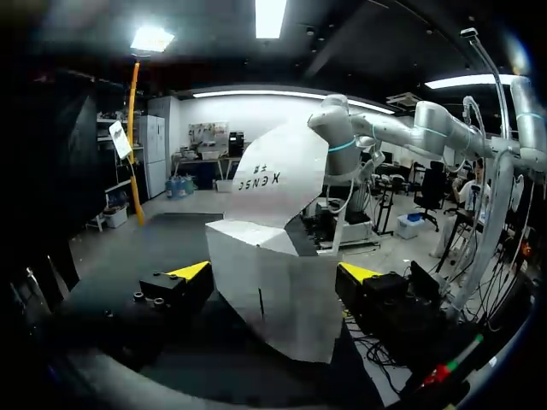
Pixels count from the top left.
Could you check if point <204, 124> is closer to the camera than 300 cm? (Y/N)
N
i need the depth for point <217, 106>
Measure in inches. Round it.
168 in
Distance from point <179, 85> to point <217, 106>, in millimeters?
1338 mm
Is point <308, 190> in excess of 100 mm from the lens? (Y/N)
Y
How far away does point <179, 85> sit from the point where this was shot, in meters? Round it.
3.70 m
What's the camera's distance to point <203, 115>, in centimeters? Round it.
430 cm
